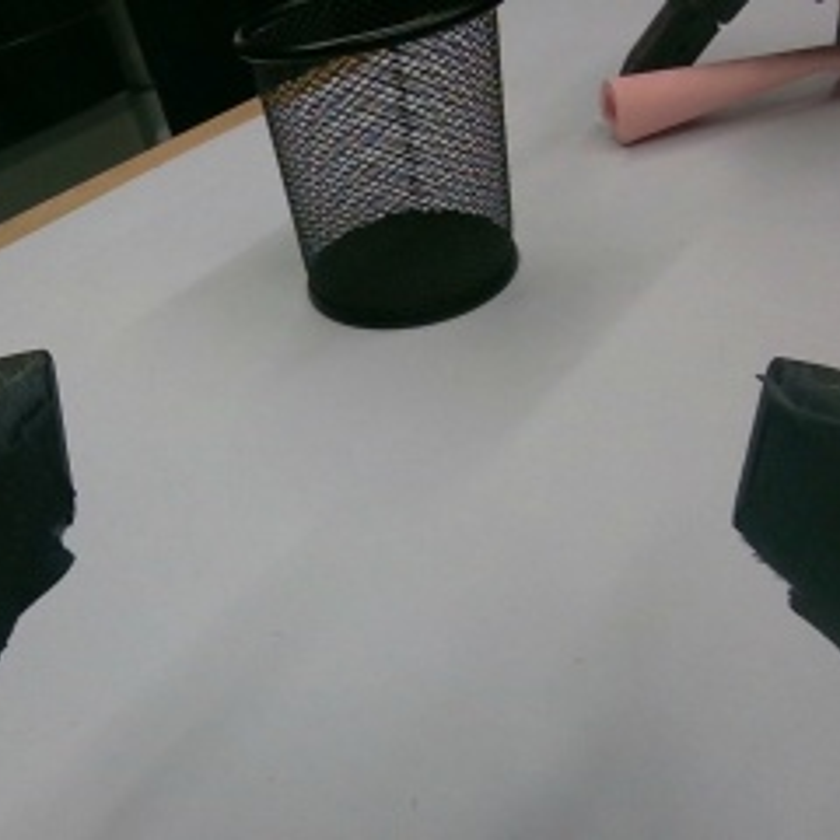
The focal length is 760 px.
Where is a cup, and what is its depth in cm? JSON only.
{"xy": [372, 68], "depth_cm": 22.6}
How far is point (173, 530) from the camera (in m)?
0.215
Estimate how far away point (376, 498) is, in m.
0.210
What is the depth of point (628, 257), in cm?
28.5
